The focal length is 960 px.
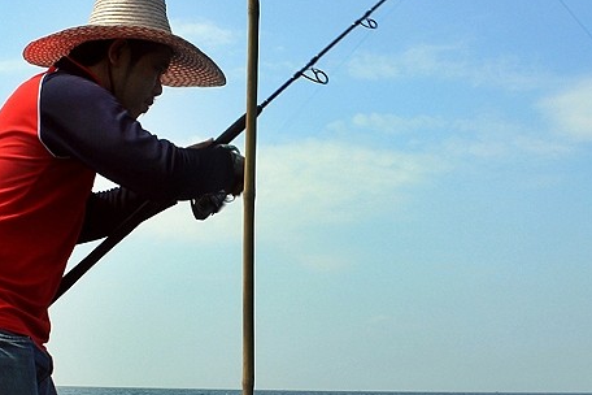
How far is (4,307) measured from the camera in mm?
1851

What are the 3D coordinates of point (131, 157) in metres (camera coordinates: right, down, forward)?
(-0.31, -0.07, 1.80)

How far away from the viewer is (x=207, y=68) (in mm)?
2297

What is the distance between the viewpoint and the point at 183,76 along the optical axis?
2.37 meters

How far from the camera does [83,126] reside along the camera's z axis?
6.03 feet

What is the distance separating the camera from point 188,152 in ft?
6.15

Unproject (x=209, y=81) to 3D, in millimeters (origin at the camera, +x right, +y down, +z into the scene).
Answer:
(-214, -285, 2386)

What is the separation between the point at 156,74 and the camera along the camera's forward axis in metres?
2.16

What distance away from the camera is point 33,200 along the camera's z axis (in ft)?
6.26

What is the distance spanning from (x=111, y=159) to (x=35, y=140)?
7.7 inches

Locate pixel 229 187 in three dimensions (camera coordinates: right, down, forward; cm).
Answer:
(-14, -2, 200)

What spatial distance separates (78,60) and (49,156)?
275mm

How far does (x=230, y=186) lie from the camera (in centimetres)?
200

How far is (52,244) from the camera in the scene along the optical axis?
1958mm

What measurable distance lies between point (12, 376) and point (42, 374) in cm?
19
